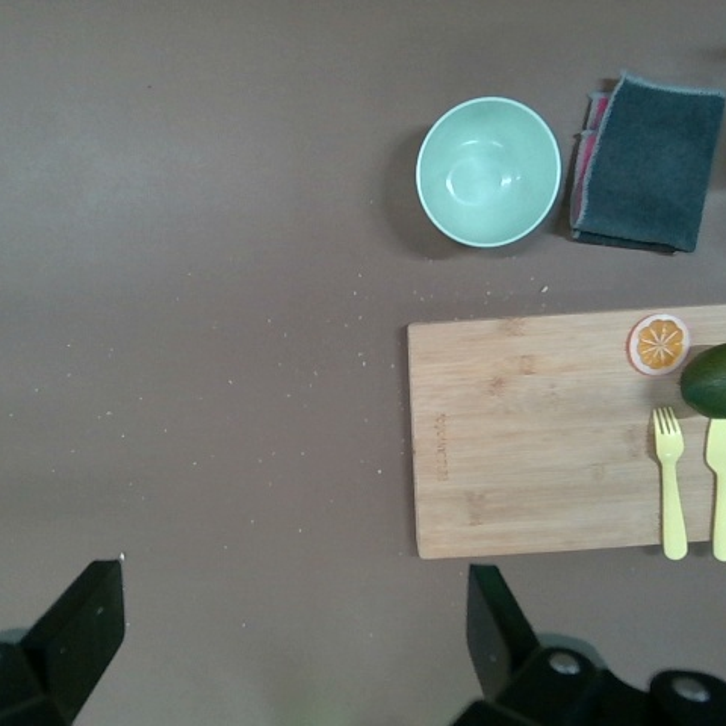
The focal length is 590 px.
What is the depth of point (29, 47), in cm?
52.1
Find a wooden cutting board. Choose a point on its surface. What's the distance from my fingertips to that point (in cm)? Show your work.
Where the fingertips would meet: pixel (301, 578), depth ≈ 16.4 cm
Wooden cutting board: pixel (536, 460), depth ≈ 57.0 cm
Forward = object depth - fingertip depth = 57.0 - 16.4 = 40.6 cm
Right of the fingertips ≈ 20.2 cm
Down from the fingertips ≈ 3.3 cm
Straight-line distance = √(forward² + right² + down²) = √(40.6² + 20.2² + 3.3²) = 45.5 cm
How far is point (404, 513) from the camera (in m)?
0.597
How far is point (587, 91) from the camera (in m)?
0.522
